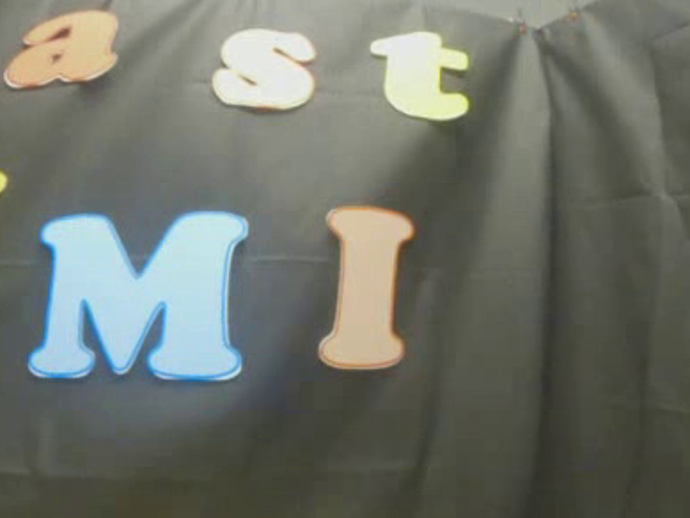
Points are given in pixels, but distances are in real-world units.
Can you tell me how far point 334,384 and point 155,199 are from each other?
17.07 inches

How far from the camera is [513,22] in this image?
1.191 metres

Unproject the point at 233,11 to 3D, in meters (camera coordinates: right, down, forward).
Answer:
(-0.210, -0.573, 1.023)

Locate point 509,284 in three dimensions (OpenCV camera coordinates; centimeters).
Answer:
(27.9, 4.1, 94.5)

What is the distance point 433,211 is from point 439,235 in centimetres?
4.8

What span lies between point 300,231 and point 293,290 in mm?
109

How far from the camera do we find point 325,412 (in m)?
0.829

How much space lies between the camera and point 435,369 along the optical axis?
35.36 inches

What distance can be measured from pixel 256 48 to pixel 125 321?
60.7cm

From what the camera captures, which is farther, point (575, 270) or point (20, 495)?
point (575, 270)

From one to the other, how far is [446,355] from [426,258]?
187mm

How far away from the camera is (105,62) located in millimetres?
919

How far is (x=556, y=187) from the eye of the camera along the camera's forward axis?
1.016 metres

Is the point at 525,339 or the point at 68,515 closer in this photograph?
the point at 68,515

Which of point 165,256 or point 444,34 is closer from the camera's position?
point 165,256

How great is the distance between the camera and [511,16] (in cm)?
120.5

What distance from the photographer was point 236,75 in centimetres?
96.8

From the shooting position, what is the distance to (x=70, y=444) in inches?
28.43

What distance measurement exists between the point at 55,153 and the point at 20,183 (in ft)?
0.262

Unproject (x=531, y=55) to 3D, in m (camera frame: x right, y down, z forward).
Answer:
(0.390, -0.528, 1.136)

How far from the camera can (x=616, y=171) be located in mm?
884
